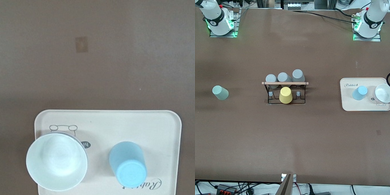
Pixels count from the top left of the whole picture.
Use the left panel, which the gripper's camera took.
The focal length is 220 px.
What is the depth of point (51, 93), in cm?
45.3
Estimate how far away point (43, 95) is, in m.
0.45
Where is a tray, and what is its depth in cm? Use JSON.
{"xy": [166, 151], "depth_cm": 47.1}
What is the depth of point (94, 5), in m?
0.42
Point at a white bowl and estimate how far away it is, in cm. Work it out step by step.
Pixel: (56, 162)
Edges: (26, 161), (87, 161)
Span in pixels = 87 - 26 = 61 px
Real span ≈ 11.8 cm
Depth = focal length × real span / span in pixels = 220 × 11.8 / 61 = 42.6 cm
